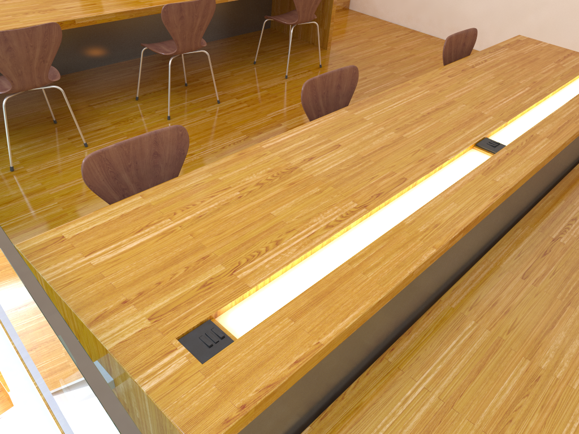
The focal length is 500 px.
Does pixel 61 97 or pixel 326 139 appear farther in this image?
pixel 61 97

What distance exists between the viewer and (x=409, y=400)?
138 cm

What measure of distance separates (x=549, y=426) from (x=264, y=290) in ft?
2.82

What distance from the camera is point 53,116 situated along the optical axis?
9.81 ft

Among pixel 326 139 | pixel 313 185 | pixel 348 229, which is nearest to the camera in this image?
pixel 348 229

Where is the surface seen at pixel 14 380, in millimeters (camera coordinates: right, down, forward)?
(-1069, 636, 1954)

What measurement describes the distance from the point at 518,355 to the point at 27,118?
9.60 feet

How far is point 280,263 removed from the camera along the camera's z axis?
132 cm

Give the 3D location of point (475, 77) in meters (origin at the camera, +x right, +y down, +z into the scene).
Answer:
(0.94, -0.71, 2.54)

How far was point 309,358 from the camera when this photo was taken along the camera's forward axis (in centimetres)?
108

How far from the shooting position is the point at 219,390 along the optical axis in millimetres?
1003

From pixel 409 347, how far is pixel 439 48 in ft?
13.1

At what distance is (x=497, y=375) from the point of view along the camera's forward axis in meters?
1.47

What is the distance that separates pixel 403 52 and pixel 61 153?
10.4ft

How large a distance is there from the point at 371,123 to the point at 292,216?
2.40 feet

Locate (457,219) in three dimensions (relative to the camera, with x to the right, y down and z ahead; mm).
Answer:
(517, 8, 1542)

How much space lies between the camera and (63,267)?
124 centimetres

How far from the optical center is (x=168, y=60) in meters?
3.98

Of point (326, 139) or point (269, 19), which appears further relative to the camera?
point (269, 19)

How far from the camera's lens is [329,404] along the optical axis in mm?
1395

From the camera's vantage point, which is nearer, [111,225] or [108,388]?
[108,388]

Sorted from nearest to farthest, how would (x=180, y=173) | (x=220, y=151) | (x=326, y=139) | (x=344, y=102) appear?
1. (x=326, y=139)
2. (x=344, y=102)
3. (x=180, y=173)
4. (x=220, y=151)

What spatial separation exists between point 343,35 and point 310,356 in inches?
171
